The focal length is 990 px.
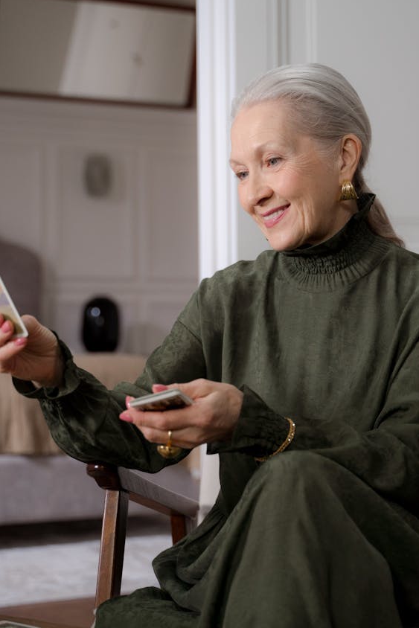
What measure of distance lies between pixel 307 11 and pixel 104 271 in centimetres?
461

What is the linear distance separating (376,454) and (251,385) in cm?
38

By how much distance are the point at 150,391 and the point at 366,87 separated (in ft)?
3.87

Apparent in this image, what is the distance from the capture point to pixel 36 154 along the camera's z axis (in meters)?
6.85

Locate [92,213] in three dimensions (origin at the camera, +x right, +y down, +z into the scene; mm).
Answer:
(-818, -706, 6991)

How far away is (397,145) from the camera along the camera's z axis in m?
2.59

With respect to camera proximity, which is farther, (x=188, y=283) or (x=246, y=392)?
(x=188, y=283)

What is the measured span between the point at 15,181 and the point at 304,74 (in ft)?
17.3

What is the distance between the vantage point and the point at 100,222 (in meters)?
7.01

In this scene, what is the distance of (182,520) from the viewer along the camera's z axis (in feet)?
6.38

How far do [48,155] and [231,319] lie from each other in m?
5.30

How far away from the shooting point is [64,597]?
344 centimetres

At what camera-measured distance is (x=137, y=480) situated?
176cm

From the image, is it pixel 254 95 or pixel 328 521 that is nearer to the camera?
pixel 328 521

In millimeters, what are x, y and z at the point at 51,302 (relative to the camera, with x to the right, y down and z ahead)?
(-1083, -79, 6841)

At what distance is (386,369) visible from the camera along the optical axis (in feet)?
5.44

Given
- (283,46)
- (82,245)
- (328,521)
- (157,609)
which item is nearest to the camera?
(328,521)

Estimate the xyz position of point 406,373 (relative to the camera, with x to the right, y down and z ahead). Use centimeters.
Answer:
(32, 10, 161)

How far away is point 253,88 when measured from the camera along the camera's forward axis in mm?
1770

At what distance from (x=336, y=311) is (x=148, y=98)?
18.6ft

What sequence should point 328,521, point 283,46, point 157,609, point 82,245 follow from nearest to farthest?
point 328,521
point 157,609
point 283,46
point 82,245

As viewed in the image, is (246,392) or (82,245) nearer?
(246,392)

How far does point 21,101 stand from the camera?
681 centimetres
